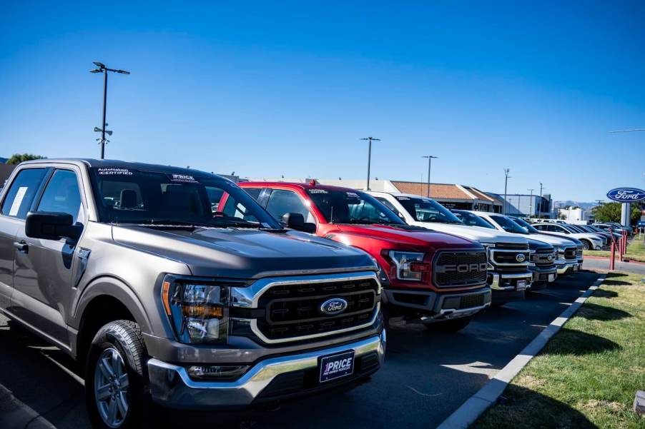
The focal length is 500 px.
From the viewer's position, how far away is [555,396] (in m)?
4.61

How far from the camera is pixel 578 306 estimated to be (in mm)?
9500

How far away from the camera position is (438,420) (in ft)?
14.0

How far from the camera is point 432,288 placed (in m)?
6.00

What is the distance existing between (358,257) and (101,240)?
6.15ft

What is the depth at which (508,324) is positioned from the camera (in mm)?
8492

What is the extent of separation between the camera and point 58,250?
4000mm

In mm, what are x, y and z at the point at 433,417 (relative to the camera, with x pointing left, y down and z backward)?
(-950, 1742, -4312)

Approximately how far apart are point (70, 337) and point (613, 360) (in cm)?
570

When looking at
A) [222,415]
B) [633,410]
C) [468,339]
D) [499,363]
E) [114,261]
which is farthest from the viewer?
[468,339]

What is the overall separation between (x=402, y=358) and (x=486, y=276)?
1775 millimetres

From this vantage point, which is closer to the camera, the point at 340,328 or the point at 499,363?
the point at 340,328

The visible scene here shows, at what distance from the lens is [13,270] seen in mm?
4699

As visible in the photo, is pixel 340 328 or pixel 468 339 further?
pixel 468 339

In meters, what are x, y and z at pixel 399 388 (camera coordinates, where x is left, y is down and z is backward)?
(-0.75, 1.71, -4.95)

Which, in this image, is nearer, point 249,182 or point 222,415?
point 222,415

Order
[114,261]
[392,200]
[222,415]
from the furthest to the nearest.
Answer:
[392,200] → [114,261] → [222,415]

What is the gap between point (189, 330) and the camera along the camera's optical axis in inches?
114

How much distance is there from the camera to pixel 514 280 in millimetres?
8492

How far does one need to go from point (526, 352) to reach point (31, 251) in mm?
5459

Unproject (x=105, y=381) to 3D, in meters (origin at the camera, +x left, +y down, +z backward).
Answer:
(1.44, 1.11, -3.35)

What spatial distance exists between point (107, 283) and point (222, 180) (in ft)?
7.00

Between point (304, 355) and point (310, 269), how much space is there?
21.2 inches
